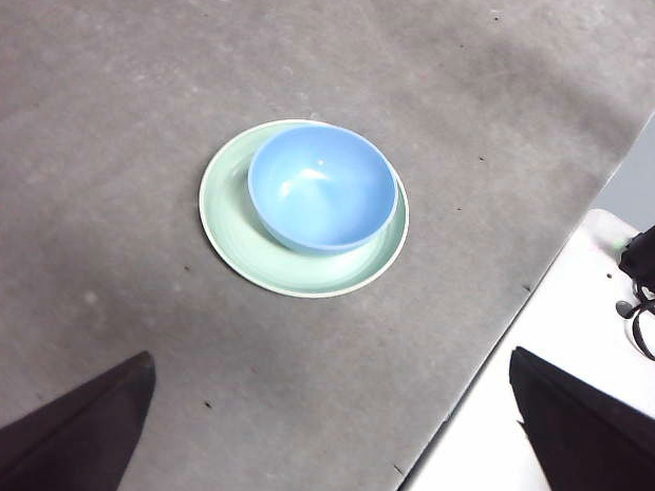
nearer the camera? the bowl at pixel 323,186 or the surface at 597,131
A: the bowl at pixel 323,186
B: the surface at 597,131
A
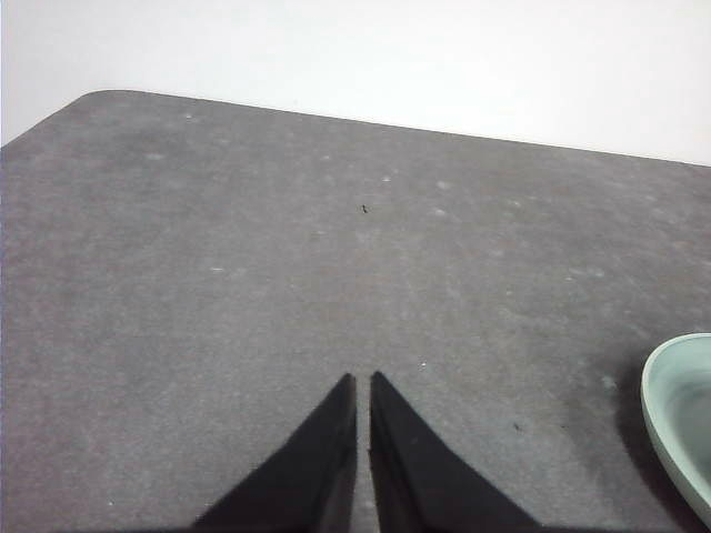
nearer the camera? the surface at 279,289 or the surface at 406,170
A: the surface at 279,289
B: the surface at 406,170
A
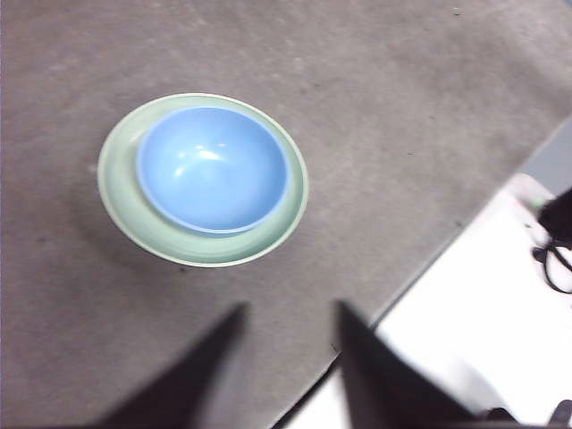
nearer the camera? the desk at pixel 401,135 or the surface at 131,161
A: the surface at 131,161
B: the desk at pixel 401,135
A
